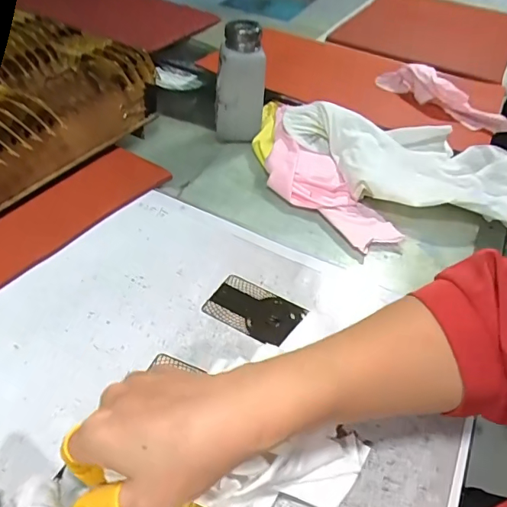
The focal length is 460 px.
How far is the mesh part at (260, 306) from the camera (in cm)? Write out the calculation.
Edges: (214, 291), (293, 330)
Physical span ≈ 7.1 cm
Span in pixels = √((293 − 214)² + (330 − 291)²) = 88 px
Distance = focal length × physical span ÷ span in pixels = 460 × 7.1 ÷ 88 = 37.1 cm
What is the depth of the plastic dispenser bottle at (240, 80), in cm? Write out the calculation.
Edges: (245, 19), (236, 141)
Physical span ≈ 13.9 cm
Span in pixels = √((245 − 236)² + (141 − 19)²) = 122 px
Distance = focal length × physical span ÷ span in pixels = 460 × 13.9 ÷ 122 = 52.4 cm
